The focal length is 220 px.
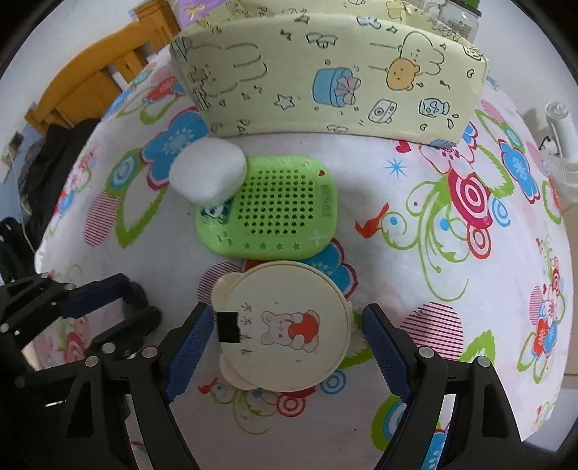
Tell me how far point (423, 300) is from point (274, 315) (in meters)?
0.09

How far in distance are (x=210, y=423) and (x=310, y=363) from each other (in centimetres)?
8.4

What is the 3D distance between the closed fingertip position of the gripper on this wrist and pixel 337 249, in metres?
0.05

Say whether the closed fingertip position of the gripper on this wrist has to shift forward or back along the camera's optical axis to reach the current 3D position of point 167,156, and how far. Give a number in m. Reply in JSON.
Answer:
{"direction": "forward", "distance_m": 0.036}

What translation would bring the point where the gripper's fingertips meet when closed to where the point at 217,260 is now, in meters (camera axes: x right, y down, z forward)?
(-0.045, -0.028, 0.006)

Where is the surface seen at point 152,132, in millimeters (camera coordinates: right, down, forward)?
(-142, -121, 180)

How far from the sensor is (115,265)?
14.3 centimetres

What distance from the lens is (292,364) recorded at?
107 millimetres

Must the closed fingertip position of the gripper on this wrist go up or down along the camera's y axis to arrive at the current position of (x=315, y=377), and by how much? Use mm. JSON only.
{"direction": "down", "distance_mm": 33}

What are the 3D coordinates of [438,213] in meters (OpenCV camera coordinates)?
(0.108, -0.024, 0.131)

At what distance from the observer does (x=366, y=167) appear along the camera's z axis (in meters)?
0.14

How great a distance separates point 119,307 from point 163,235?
0.07 metres

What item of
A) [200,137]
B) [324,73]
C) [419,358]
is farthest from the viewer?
[200,137]

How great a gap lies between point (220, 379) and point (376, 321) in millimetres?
97

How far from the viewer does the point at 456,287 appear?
0.12m

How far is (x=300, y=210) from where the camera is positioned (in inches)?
5.22

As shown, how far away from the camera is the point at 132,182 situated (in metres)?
0.16

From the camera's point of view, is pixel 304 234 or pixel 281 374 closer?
pixel 281 374

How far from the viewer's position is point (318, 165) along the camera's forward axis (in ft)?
0.46

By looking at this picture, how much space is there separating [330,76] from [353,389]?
184mm

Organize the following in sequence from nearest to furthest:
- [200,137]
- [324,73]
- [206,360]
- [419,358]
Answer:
[419,358], [324,73], [206,360], [200,137]

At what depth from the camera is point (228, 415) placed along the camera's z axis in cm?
10.8

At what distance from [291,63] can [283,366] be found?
167 millimetres

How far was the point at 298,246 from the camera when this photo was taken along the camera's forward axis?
0.12 meters

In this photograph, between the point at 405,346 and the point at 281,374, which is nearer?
the point at 405,346

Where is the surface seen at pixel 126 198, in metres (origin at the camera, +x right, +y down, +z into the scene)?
(-0.146, -0.045, 0.159)

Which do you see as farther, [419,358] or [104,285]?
[104,285]
